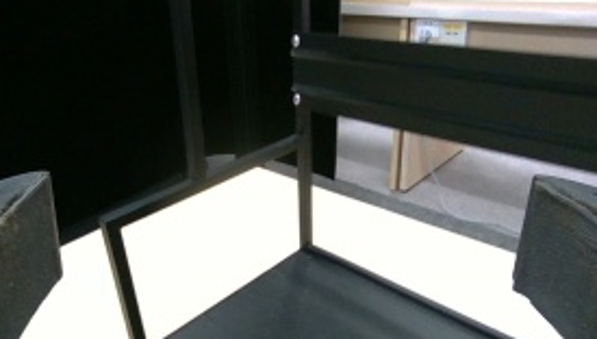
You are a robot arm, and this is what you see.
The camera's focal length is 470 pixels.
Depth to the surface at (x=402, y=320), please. The surface at (x=402, y=320) sits about 39.9 cm away.
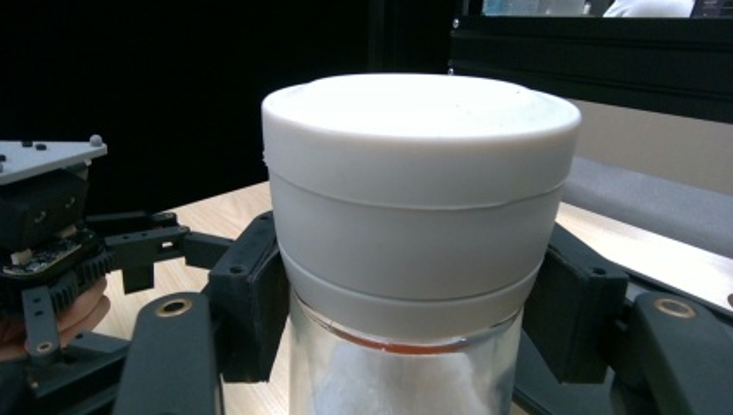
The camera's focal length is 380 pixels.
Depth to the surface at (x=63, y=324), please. The surface at (x=63, y=324) sits about 21.9 cm away.
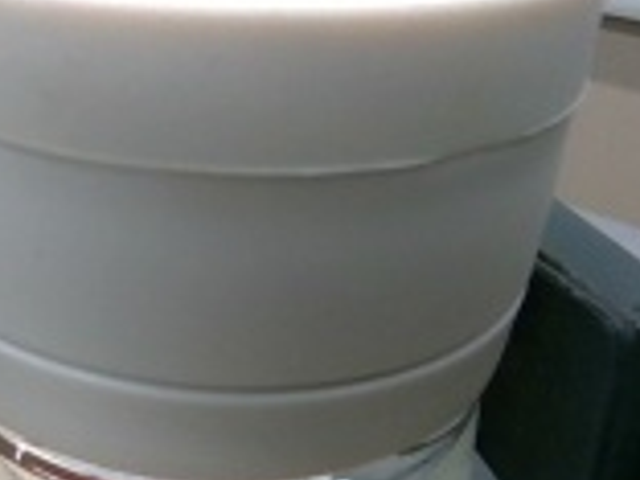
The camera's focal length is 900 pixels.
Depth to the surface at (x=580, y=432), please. The surface at (x=580, y=432) sits about 8.6 cm away.
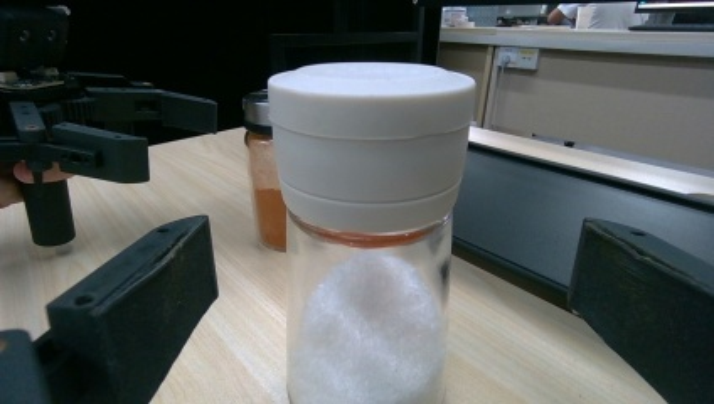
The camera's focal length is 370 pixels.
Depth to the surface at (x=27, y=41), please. The surface at (x=27, y=41) sits about 25.6 cm away.
